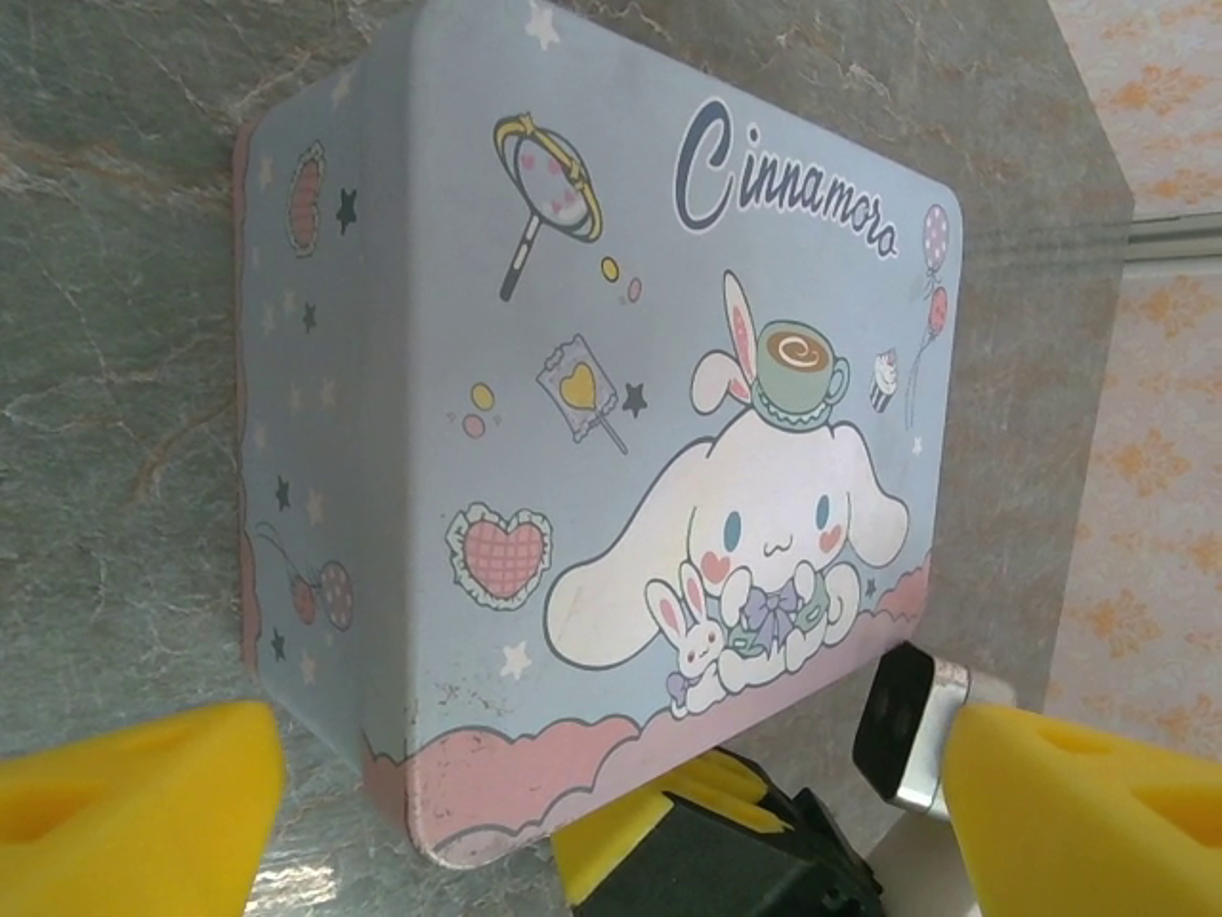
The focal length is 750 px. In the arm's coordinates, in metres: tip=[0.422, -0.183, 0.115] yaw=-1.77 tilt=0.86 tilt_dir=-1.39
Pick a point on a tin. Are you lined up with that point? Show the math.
Tin: pixel (573, 384)
Spot straight below the gripper: (488, 678)
Offset right in the picture ≈ 0.018 m
Offset up in the picture ≈ 0.042 m
Picture right, in the arm's axes = (cos(yaw), sin(yaw)) = (cos(-1.77), sin(-1.77)) = (-0.198, -0.980)
Picture up, in the arm's axes = (-sin(yaw), cos(yaw)) = (0.980, -0.198)
Move = offset right × picture right + offset up × picture up = 0.018 × (-0.198, -0.980) + 0.042 × (0.980, -0.198) = (0.038, -0.026) m
Goal = tip + move = (0.422, -0.183) + (0.038, -0.026) = (0.460, -0.209) m
Length of the move = √(0.038² + (-0.026)²) = 0.046 m
Lined up (within 0.02 m)? 0.046 ≥ 0.02, so no
